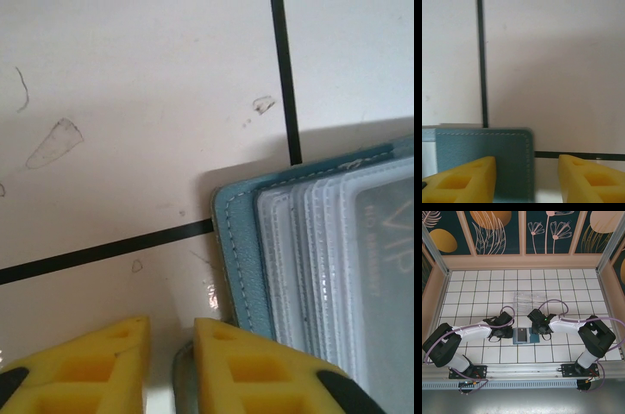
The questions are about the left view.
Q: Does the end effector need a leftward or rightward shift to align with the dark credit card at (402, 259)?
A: Right.
